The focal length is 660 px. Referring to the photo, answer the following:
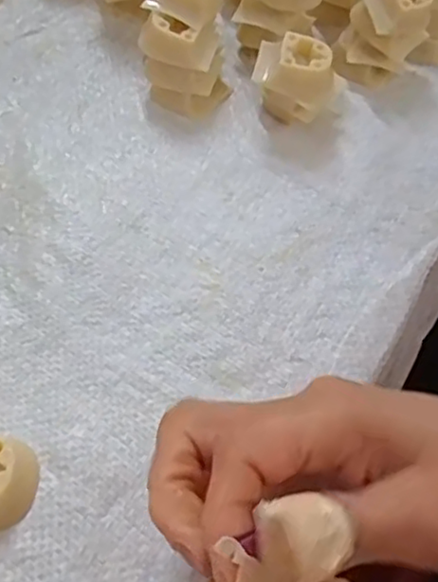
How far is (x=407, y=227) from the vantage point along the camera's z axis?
1.182ft

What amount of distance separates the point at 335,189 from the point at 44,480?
8.46 inches

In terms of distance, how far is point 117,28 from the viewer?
446mm

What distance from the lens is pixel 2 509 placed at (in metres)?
0.259

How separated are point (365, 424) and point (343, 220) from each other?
0.184m

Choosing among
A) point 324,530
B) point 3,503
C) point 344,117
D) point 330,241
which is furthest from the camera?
point 344,117

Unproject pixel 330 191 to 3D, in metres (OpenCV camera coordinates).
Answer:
(0.062, -0.056, 0.369)

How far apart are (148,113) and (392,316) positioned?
0.191 m

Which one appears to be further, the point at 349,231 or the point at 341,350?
the point at 349,231

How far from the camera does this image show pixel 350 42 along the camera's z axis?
413mm

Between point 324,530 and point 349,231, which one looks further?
point 349,231

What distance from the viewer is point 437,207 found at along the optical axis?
37.2 centimetres

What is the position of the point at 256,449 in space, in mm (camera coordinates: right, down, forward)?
(10, 44, 188)

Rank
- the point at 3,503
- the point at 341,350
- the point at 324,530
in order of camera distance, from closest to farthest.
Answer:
the point at 324,530 < the point at 3,503 < the point at 341,350

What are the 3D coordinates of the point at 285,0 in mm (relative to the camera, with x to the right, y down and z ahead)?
(41, -177, 393)

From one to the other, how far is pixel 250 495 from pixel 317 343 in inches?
5.50

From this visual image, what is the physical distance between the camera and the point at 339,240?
1.159 feet

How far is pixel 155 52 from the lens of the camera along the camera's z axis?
376mm

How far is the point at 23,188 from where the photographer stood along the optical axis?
1.176 feet

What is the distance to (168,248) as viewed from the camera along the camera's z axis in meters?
0.345

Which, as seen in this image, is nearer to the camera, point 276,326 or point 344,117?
point 276,326

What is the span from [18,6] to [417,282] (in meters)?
0.338

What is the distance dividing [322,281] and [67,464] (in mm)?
152
